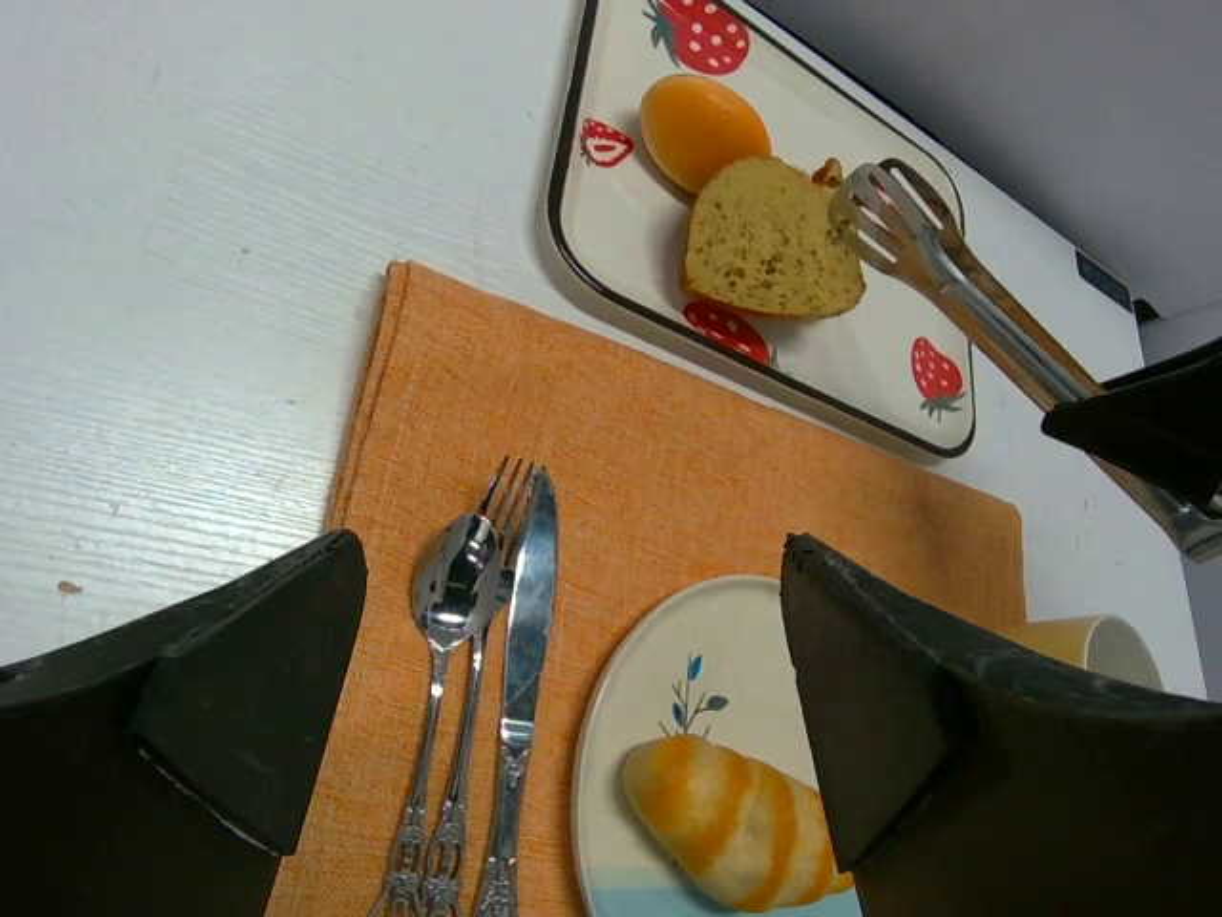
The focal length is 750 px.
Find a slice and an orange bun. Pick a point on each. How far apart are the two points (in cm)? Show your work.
Slice: at (766, 249), depth ≈ 41.9 cm
Orange bun: at (697, 125), depth ≈ 41.8 cm
Offset in the image plane ≈ 7.9 cm
Depth offset = 41.9 - 41.8 = 0.1 cm
Total distance = √(offset in the image plane² + depth offset²) = √(7.9² + 0.1²) = 7.9 cm
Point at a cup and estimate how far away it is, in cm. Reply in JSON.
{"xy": [1100, 644], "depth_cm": 40.6}
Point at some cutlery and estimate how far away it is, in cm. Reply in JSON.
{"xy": [531, 597], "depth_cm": 32.9}
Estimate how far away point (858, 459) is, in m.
0.46
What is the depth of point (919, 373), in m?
0.54
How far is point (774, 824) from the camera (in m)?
0.32
